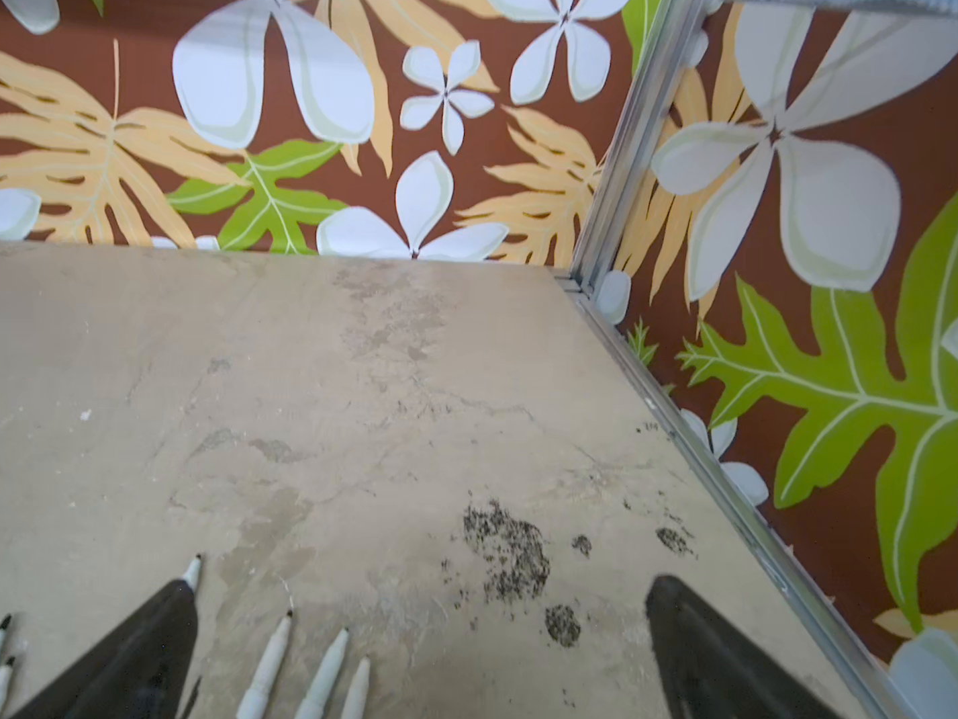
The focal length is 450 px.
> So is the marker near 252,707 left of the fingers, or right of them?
left
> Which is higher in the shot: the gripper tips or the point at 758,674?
the gripper tips
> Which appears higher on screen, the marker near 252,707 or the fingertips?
the fingertips
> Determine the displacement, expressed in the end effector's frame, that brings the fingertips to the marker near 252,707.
left: 2.6in, down: 4.5in and forward: 1.6in
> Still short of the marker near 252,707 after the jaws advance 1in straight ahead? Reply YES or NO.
YES
